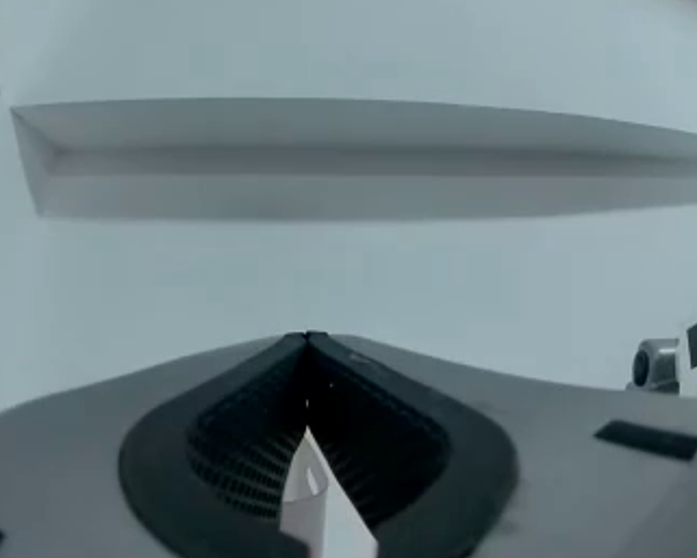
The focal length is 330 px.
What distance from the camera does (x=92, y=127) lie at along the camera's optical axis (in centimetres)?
42.3

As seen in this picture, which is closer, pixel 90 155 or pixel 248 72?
pixel 248 72

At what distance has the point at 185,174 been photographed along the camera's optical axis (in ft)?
1.75

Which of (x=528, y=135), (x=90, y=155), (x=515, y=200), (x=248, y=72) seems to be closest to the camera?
(x=248, y=72)

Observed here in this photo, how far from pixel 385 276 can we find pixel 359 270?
0.05m

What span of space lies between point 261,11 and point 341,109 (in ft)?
0.82

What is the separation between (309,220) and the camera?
572 mm

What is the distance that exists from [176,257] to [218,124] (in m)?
0.24

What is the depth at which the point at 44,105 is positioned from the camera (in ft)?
1.12

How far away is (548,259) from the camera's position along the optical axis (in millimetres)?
659

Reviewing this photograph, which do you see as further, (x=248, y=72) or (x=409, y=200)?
(x=409, y=200)

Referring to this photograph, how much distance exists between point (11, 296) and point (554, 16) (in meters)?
1.32

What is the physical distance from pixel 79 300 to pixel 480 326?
705 millimetres

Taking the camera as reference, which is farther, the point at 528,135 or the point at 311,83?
the point at 528,135

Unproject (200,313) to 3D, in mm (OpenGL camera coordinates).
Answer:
(-235, -65, -512)

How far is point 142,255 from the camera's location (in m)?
0.50

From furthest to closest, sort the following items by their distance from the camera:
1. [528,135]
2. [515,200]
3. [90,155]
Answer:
[515,200], [528,135], [90,155]

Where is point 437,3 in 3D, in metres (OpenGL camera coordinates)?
(0.208, 0.544, -0.511)

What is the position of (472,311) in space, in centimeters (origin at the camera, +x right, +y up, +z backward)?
(22.3, -6.4, -60.7)

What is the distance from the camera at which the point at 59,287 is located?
459 millimetres

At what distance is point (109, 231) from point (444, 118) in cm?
63.4

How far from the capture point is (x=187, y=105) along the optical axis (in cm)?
41.1

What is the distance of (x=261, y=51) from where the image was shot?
16.74 inches
